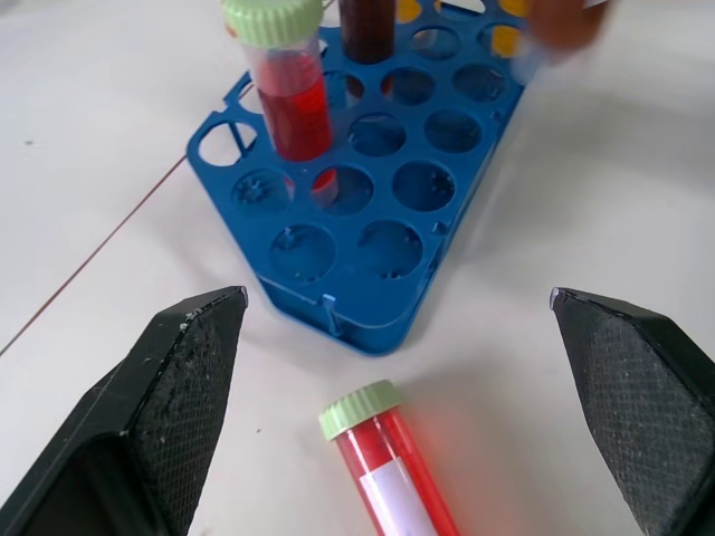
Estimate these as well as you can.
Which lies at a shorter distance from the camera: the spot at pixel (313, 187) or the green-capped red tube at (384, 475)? green-capped red tube at (384, 475)
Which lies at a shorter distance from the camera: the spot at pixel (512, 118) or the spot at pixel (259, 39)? spot at pixel (259, 39)
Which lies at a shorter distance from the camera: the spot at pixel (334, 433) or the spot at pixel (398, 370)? spot at pixel (334, 433)
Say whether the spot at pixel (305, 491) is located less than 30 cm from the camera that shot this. Yes
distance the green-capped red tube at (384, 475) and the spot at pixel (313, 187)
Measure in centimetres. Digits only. 12.3
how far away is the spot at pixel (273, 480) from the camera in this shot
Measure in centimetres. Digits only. 18.7
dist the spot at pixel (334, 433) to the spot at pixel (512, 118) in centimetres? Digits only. 20.7
